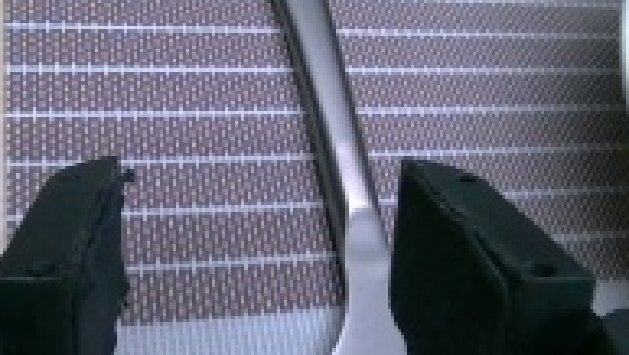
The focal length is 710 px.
In the comparison between the spot at 451,236 and the spot at 138,53, the closer to the camera is the spot at 451,236.
The knife at 343,197 is at a depth of 7 in.
Straight-line distance, the spot at 607,226 to the spot at 360,184: 3 in.
Of the pair the spot at 607,226 and the spot at 578,284, the one farther out is the spot at 607,226.
Measured from the camera, the spot at 174,53 is 7 in away.
In camera coordinates, the spot at 360,184 has a depth of 7 in.
From the viewpoint of this photo, the spot at 467,154 is 7 in away.
